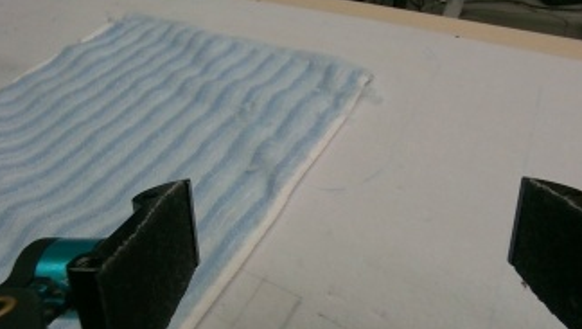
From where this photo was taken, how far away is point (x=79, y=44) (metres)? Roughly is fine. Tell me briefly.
0.37 metres.

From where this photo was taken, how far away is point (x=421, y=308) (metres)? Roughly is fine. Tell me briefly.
0.16 metres.

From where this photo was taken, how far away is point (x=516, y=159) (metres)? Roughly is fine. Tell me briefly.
0.22 metres.

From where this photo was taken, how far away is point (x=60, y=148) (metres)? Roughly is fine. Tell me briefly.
0.26 metres.

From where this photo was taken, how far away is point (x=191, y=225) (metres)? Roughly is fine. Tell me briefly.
0.10 metres.

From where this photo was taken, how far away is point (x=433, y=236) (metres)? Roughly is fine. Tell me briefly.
0.19 metres.

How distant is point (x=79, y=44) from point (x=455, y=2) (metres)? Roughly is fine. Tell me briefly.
About 1.69 metres, straight-line.

